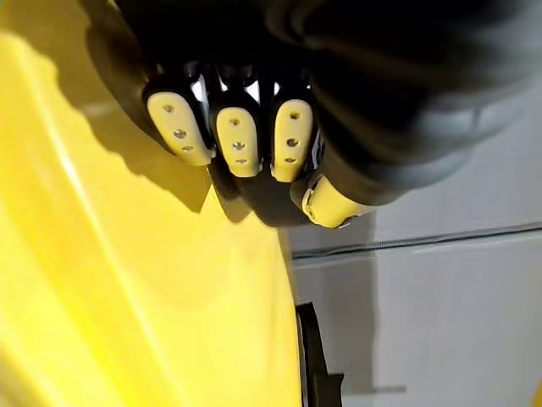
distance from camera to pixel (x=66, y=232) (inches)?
2.5 in

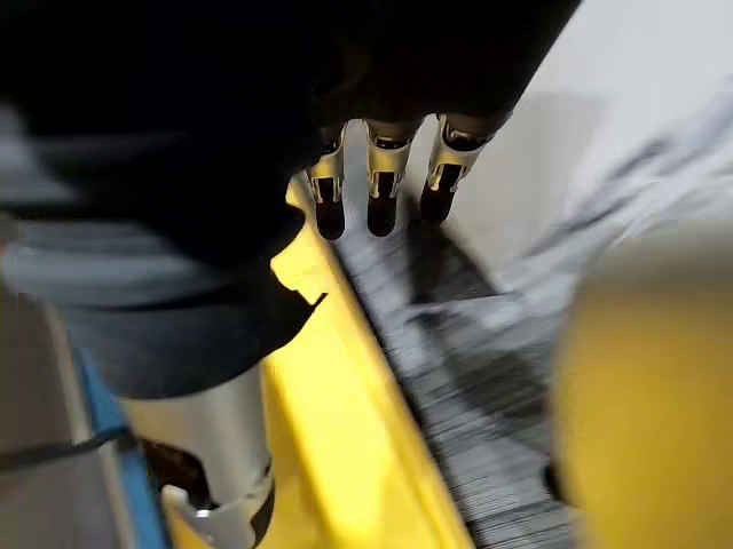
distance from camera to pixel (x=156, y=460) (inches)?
2.5 in

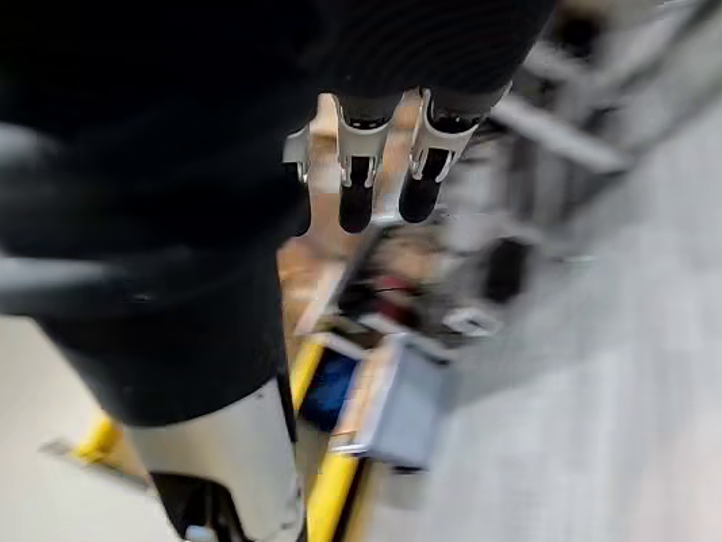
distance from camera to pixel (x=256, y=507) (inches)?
2.8 in

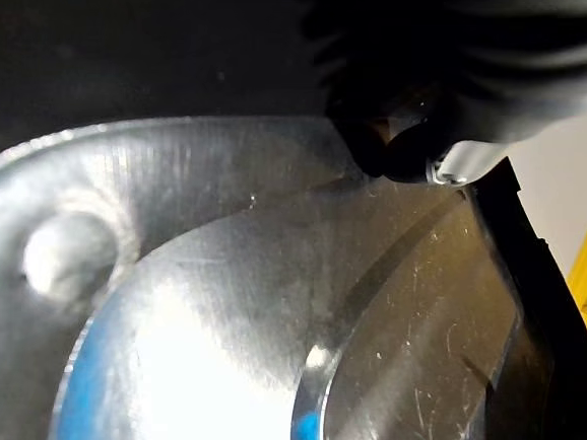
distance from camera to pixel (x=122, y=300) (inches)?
2.9 in

